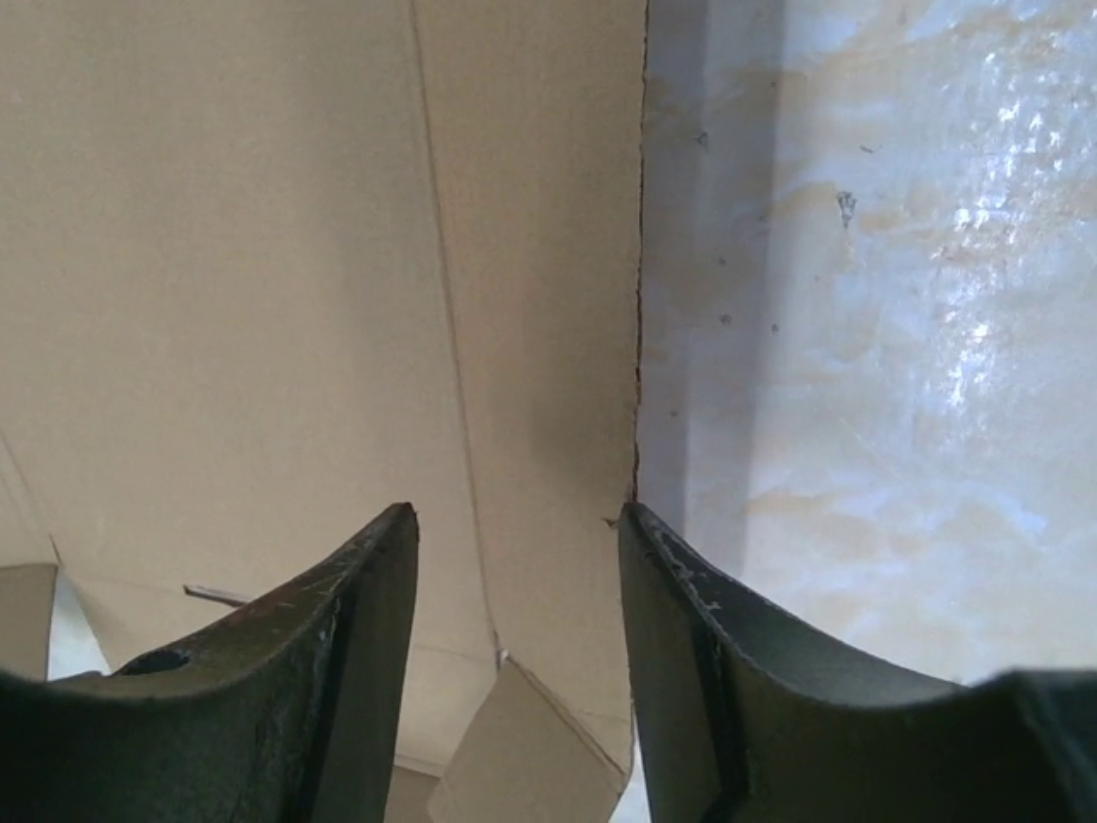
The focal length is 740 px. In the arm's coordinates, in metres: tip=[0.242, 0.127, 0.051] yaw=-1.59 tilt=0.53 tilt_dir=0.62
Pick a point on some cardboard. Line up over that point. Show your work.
Cardboard: pixel (225, 235)
Spot straight below the gripper: (575, 429)
Gap right in the image ≈ -0.095 m
Gap up in the image ≈ 0.041 m
Image right, in the arm's axes = (cos(yaw), sin(yaw)) = (cos(-1.59), sin(-1.59)) = (-0.019, -1.000)
Image up, in the arm's axes = (-sin(yaw), cos(yaw)) = (1.000, -0.019)
Move = gap right × image right + gap up × image up = -0.095 × (-0.019, -1.000) + 0.041 × (1.000, -0.019) = (0.043, 0.094) m
Goal = tip + move = (0.242, 0.127) + (0.043, 0.094) = (0.285, 0.221) m
Length of the move = √(0.043² + 0.094²) = 0.103 m
Lined up before moving (within 0.02 m)? 0.103 ≥ 0.02, so no
